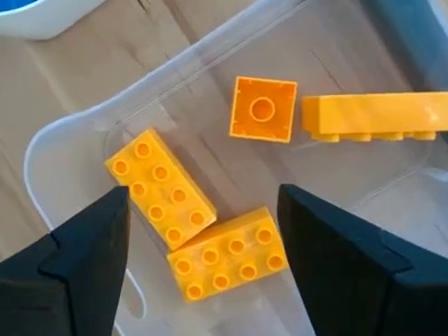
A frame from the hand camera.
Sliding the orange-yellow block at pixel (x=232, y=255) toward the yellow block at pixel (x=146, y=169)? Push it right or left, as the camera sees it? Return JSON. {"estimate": "left"}
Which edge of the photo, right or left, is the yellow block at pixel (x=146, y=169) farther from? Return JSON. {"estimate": "right"}
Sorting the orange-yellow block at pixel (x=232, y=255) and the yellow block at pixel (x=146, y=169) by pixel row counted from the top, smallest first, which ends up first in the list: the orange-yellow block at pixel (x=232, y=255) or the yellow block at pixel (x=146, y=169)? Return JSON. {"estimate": "the yellow block"}
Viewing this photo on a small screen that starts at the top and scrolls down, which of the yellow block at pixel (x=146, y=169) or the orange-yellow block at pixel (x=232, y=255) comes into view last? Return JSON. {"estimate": "the orange-yellow block"}
